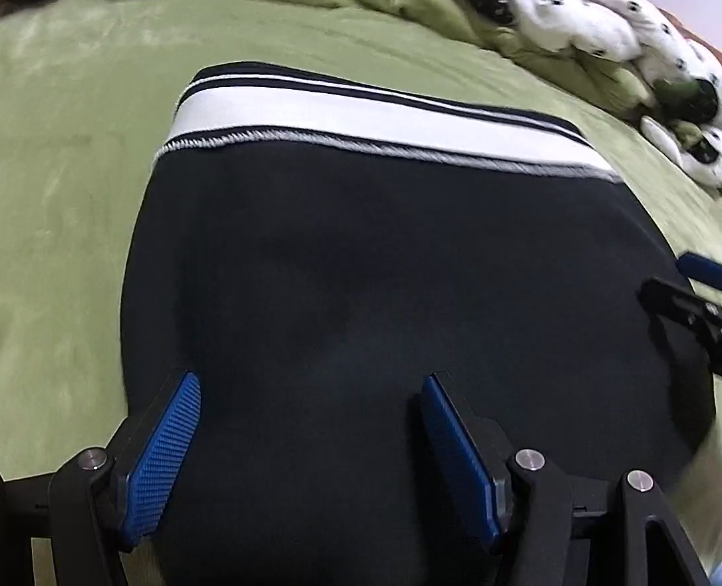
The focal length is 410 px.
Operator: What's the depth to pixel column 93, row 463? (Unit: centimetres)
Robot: 6.5cm.
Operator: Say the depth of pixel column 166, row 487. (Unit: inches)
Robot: 3.1in.
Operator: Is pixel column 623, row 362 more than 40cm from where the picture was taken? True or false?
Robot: False.
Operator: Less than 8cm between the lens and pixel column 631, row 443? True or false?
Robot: False.
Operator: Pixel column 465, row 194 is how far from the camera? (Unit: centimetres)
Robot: 19.2cm.
